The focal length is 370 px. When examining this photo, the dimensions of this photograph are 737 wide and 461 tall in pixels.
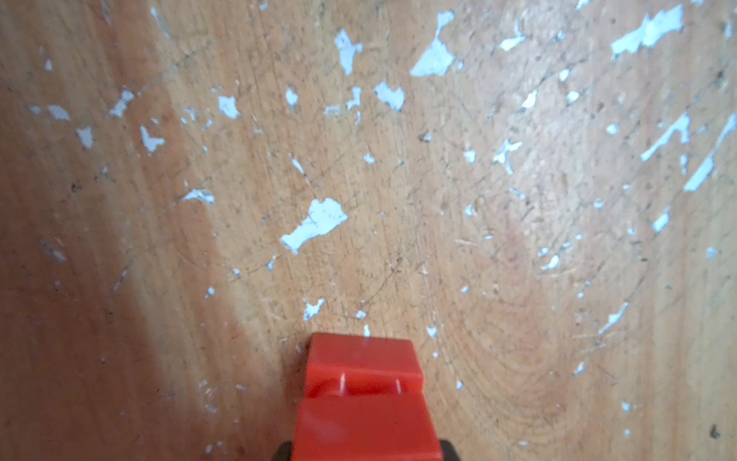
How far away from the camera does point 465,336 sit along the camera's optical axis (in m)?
0.118

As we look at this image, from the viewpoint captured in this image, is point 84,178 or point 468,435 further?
point 468,435

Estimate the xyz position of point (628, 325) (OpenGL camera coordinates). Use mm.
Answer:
(84, -29, -121)

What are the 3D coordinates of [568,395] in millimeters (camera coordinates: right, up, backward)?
(67, -52, -124)

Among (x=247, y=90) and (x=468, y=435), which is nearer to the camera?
(x=247, y=90)

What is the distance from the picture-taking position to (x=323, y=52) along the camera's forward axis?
0.101 meters

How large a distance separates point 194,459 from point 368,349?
70 millimetres

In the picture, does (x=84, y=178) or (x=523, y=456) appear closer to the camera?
(x=84, y=178)

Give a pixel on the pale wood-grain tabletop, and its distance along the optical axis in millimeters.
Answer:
(56,214), 104 millimeters

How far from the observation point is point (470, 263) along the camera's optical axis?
114 mm

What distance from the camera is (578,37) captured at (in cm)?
10.4

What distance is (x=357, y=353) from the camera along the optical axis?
104 millimetres

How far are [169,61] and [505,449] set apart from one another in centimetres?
15.2

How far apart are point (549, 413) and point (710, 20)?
118 mm

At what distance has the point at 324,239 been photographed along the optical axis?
11.0cm

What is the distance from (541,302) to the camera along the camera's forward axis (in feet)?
0.385

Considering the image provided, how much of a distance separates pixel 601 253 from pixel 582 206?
0.61 inches

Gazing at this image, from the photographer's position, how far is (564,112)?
0.353 ft
